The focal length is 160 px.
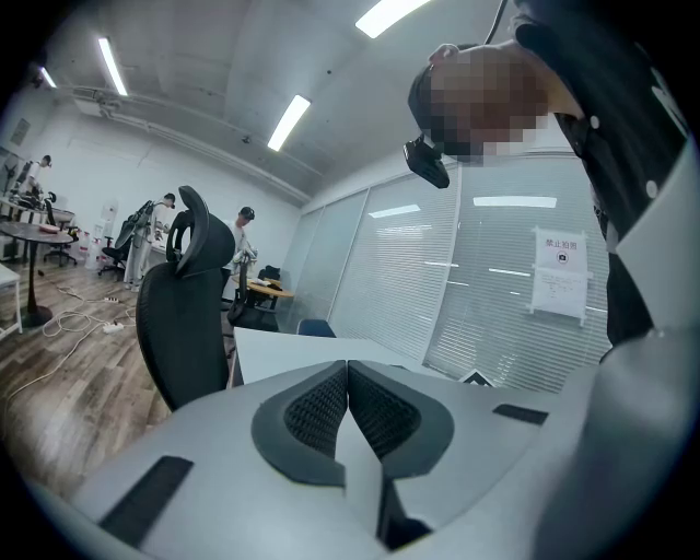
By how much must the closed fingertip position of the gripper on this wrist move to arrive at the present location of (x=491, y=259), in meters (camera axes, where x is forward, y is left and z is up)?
(0.694, -0.846, 0.177)

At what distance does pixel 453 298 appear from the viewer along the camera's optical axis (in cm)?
93.5

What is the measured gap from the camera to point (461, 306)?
35.07 inches

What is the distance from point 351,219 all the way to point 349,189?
587 millimetres

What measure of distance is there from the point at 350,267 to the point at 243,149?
3458mm

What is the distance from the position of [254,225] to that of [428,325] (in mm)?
3666

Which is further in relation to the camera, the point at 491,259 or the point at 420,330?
the point at 420,330

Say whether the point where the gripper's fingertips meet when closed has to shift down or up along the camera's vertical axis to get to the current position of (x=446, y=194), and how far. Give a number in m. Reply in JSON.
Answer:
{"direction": "up", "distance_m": 0.738}

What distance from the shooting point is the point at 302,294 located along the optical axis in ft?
8.116

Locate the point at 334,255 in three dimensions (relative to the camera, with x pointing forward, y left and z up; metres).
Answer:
(2.068, 0.184, 0.317)

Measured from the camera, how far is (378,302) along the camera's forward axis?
1375mm

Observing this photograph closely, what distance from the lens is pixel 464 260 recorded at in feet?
3.049

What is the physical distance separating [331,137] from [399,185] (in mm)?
1986

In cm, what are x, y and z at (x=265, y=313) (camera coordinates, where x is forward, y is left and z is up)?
(169.4, 92.1, -36.5)

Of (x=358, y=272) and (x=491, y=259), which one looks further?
(x=358, y=272)

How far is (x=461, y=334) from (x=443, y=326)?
0.390 feet

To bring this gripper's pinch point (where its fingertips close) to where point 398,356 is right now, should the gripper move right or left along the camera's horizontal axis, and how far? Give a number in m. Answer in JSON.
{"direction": "right", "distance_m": 0.325}

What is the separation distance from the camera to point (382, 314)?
132.0 cm

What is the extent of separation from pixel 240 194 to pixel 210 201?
62.9 cm

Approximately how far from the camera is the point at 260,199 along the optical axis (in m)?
3.158

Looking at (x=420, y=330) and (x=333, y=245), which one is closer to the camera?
(x=420, y=330)

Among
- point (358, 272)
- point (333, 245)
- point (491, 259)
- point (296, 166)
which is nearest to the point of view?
point (491, 259)

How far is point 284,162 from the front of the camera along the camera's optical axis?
305.7 cm

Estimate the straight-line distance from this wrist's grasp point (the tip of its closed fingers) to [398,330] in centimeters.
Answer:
116.4

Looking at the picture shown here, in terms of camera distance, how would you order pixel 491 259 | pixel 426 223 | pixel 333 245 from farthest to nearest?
pixel 333 245
pixel 426 223
pixel 491 259

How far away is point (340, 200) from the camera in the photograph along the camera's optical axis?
2.363 metres

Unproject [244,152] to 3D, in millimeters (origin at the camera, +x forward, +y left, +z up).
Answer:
(2560, 2146, 2639)
